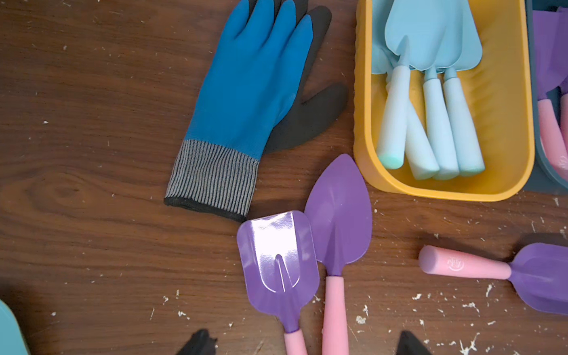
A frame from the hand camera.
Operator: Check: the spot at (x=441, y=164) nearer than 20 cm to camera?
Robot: No.
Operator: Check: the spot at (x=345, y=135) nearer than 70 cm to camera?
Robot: Yes.
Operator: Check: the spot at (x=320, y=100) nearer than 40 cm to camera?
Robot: Yes.
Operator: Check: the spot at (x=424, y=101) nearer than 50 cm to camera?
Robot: Yes.
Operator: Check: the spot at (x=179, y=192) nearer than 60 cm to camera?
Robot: Yes.
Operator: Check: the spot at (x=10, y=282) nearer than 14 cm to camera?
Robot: No.
